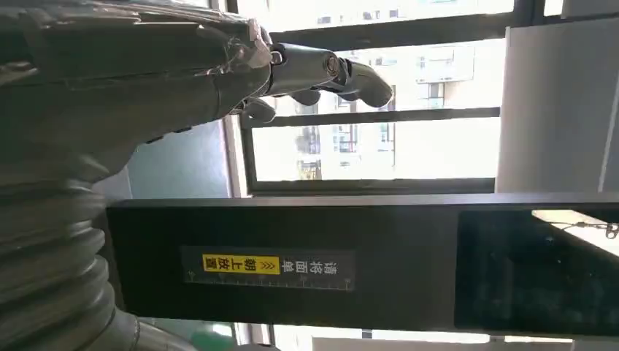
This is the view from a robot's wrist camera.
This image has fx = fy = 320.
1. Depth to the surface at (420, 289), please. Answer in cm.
29.6 cm, roughly.
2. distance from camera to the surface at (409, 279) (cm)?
Approximately 29.7 cm.
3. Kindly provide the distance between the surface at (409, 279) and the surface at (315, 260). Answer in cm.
roughly 9.2 cm
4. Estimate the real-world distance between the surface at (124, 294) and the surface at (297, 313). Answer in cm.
Around 21.6 cm.
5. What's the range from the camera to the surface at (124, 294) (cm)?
Around 37.4 cm.
